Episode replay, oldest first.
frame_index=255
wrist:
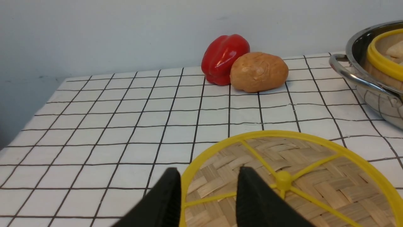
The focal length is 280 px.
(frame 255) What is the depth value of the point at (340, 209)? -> Roughly 0.25 m.
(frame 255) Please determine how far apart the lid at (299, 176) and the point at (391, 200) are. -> Roughly 0.08 m.
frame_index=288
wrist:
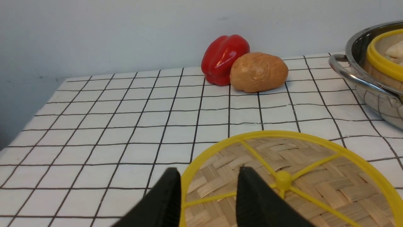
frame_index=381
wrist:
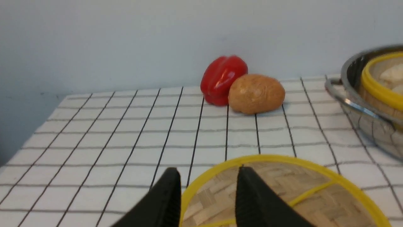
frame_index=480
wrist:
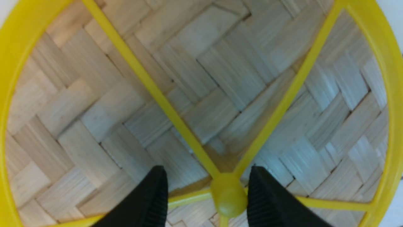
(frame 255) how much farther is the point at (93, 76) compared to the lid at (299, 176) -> Roughly 0.28 m.
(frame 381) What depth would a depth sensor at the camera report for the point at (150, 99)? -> Roughly 0.53 m.
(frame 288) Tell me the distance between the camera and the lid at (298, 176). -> Roughly 0.28 m.
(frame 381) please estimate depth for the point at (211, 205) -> Roughly 0.30 m.
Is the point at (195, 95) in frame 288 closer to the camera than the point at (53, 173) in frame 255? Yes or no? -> No.
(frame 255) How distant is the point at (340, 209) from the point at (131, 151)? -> Roughly 0.24 m.
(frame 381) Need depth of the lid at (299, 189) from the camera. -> Roughly 0.30 m.
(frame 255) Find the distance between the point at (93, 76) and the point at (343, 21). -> Roughly 0.47 m.
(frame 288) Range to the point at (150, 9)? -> Roughly 0.49 m.
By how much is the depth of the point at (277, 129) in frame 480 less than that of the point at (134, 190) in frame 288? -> 0.18 m.
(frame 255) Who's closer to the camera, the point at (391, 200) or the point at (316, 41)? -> The point at (391, 200).
